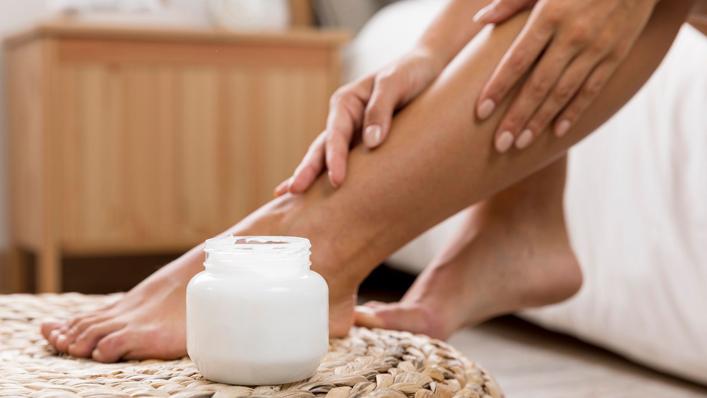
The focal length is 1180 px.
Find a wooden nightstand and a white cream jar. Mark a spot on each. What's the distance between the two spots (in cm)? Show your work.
Wooden nightstand: pixel (152, 134), depth ≈ 154.7 cm
White cream jar: pixel (257, 311), depth ≈ 61.6 cm
Difference across the image ≈ 25.8 cm
Depth difference = 154.7 − 61.6 = 93.1 cm
Total distance = √(difference across the image² + depth difference²) = √(25.8² + 93.1²) = 96.6 cm
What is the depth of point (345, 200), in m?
0.789
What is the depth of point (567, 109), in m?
0.796
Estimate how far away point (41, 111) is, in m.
1.491
